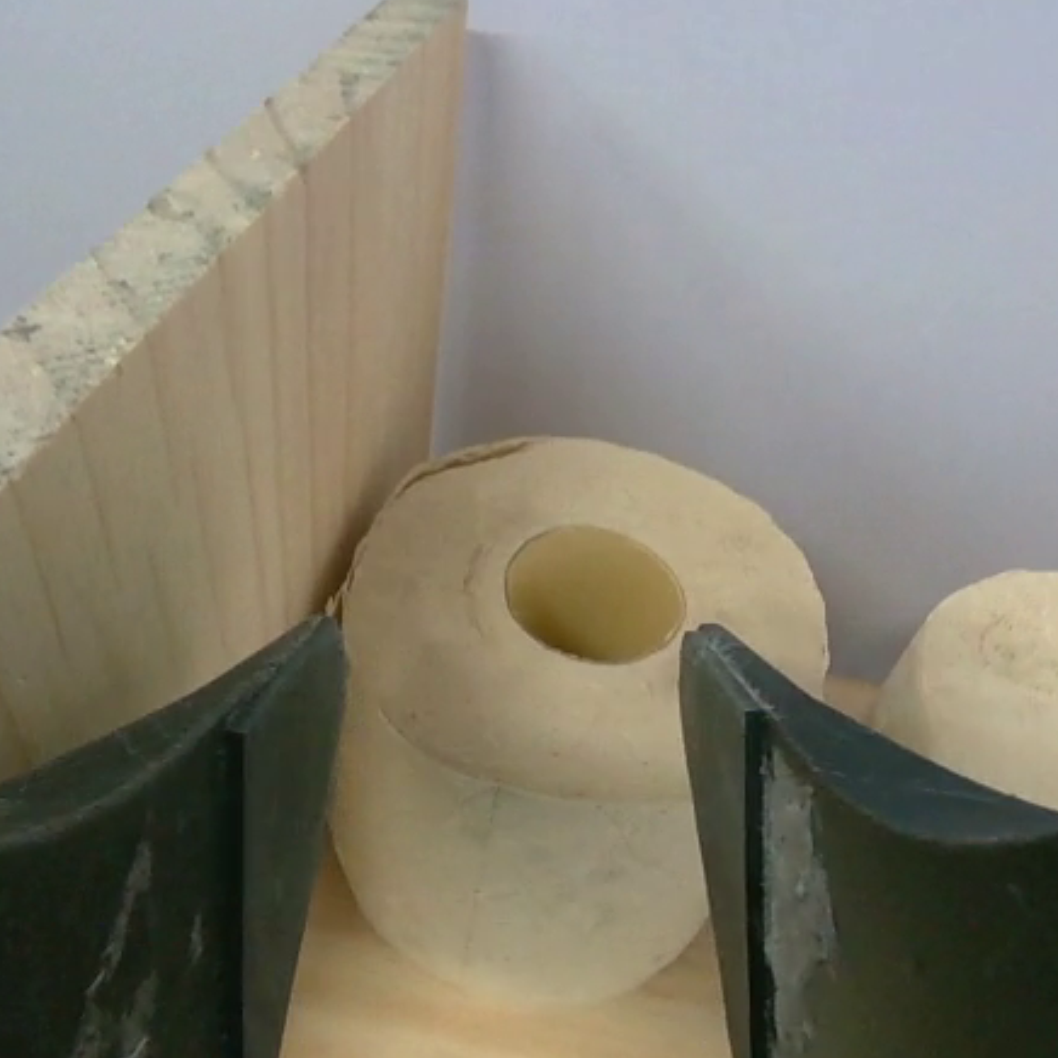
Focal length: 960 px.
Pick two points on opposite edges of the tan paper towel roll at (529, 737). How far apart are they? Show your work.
Real size ≈ 14.6 cm
Edge pixels: (419, 960), (668, 461)
Size in the image = √((668 - 419)² + (960 - 461)²) = 558 px
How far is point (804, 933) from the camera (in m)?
0.09
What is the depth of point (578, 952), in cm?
22.7
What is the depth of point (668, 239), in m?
0.26
